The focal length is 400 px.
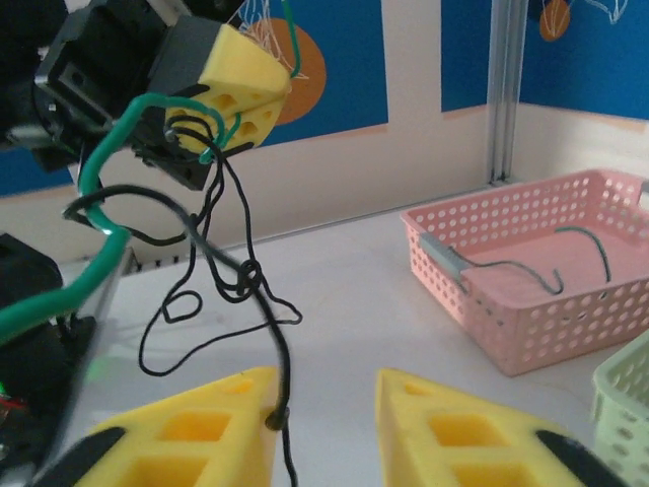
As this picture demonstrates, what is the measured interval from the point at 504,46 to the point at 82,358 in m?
0.803

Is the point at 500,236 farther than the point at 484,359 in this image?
Yes

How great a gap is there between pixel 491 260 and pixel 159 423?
0.491 m

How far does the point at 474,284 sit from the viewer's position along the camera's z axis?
0.328 m

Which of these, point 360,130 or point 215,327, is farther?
point 360,130

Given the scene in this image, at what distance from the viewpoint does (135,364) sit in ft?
1.357

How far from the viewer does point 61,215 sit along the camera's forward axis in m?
0.633

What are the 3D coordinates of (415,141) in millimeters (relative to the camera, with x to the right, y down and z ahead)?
(175, -192, 751)

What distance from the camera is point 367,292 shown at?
47.7 cm

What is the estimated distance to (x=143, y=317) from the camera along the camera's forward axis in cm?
49.1

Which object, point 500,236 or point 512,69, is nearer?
point 500,236

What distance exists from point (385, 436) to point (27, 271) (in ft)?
1.241

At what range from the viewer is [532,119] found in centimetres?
71.3

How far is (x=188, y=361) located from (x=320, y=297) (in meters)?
0.164

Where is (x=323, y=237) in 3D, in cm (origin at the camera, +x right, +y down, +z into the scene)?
(0.2, -0.9, 62.2)

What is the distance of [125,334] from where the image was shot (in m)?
0.463

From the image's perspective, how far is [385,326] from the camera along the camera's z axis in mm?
418

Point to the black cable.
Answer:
(281, 345)
